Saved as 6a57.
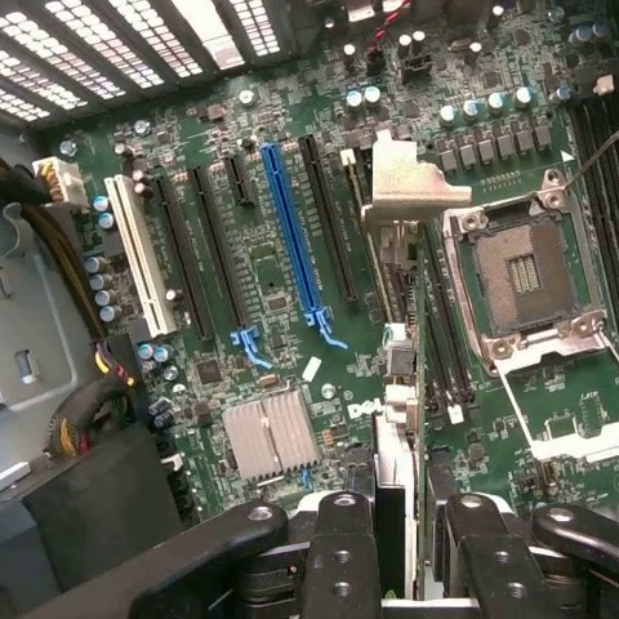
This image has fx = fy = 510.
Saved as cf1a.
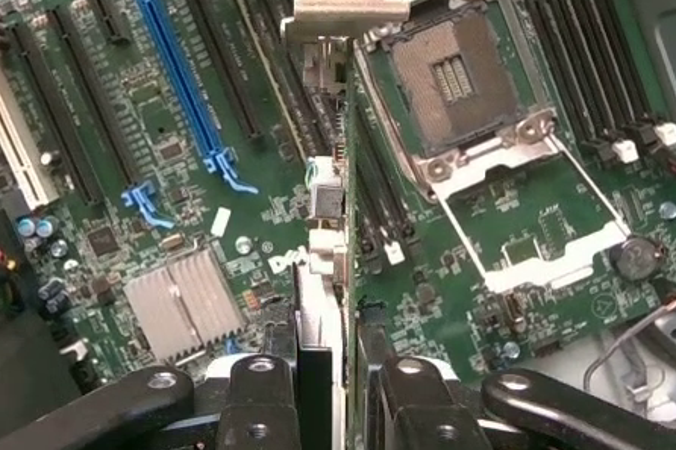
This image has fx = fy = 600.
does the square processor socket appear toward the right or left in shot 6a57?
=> Right.
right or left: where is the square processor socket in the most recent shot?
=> Right.
